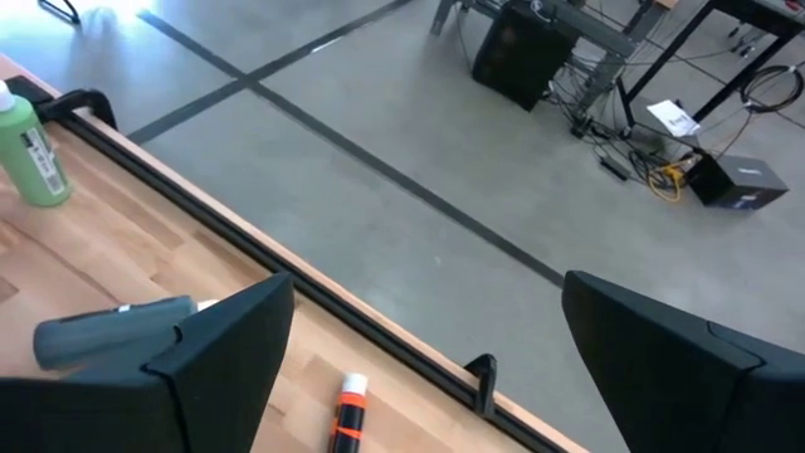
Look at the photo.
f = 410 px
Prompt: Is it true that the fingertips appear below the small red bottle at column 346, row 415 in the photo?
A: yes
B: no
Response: B

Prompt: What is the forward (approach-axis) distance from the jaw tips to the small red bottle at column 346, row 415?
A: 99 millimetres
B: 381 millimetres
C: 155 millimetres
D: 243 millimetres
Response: D

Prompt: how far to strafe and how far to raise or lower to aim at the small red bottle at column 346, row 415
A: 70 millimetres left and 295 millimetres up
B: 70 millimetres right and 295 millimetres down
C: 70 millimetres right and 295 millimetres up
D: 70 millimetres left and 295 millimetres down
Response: D

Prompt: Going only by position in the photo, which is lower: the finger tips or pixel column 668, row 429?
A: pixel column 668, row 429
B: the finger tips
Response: A

